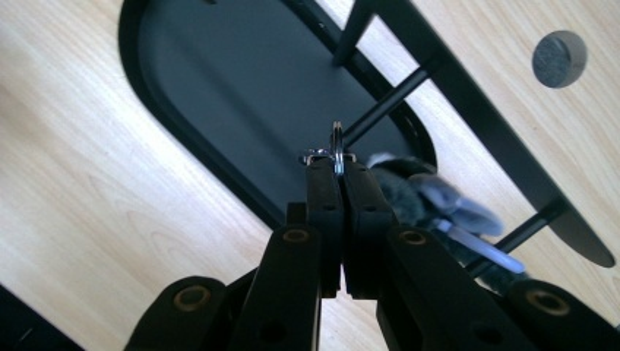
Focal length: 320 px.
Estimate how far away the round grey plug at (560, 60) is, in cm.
28.1
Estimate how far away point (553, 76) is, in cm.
28.6
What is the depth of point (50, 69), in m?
0.273
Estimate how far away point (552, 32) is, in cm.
28.0
